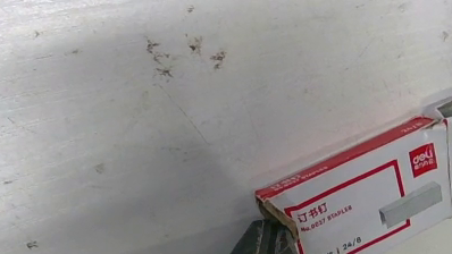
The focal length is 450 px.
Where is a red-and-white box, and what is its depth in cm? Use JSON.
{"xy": [382, 191], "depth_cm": 15.1}
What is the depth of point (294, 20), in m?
0.13
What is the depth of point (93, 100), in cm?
12.0
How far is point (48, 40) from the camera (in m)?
0.11
